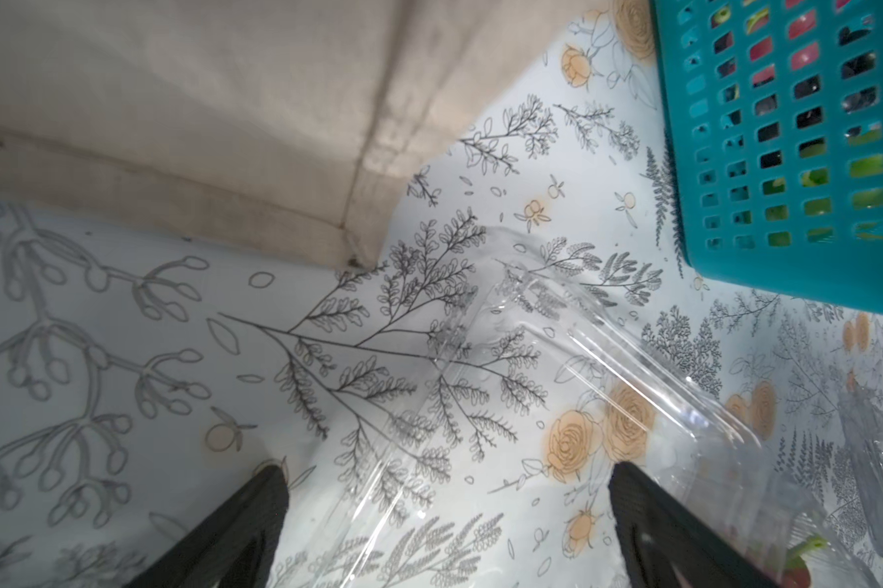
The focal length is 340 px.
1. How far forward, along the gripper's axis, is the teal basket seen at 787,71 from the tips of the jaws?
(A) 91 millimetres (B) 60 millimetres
A
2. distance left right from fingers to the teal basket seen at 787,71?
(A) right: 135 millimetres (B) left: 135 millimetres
A
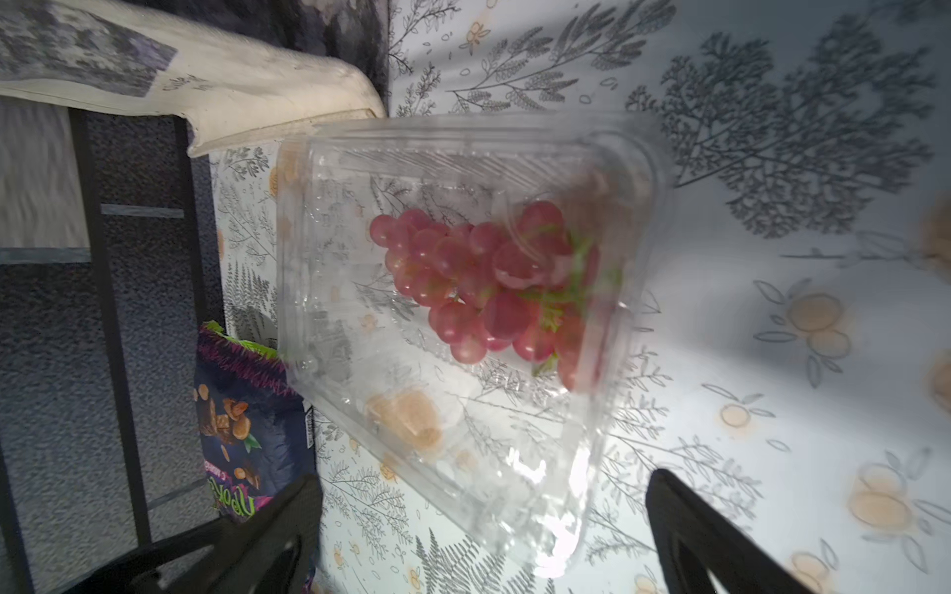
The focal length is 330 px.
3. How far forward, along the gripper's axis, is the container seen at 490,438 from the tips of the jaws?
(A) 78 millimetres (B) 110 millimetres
A
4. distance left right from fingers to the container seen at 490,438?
right: 5 millimetres
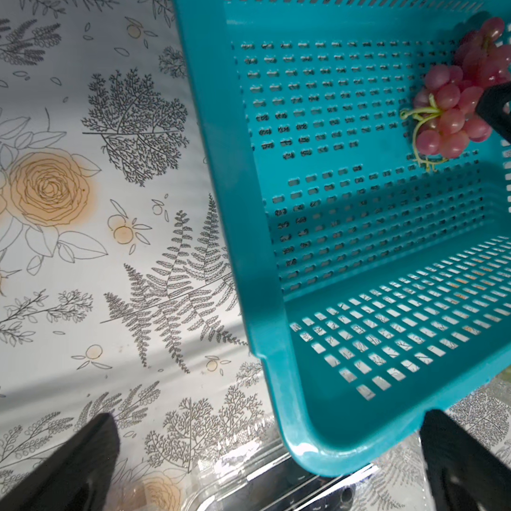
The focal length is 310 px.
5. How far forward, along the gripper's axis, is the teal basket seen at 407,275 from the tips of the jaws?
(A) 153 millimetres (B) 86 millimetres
A
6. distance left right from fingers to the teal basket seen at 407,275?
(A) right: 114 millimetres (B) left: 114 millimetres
A
